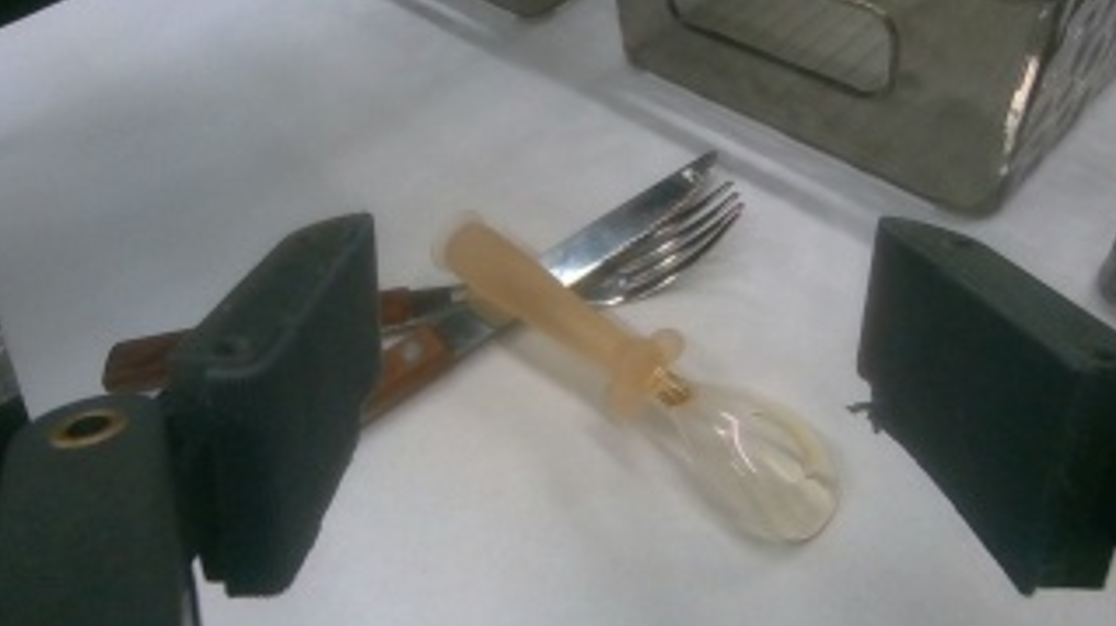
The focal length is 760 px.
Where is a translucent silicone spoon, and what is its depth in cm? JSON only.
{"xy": [757, 459], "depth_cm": 18.2}
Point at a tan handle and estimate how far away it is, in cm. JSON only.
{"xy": [498, 271], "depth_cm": 22.0}
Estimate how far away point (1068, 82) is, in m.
0.21
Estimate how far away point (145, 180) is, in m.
0.32
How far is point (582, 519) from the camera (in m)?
0.18
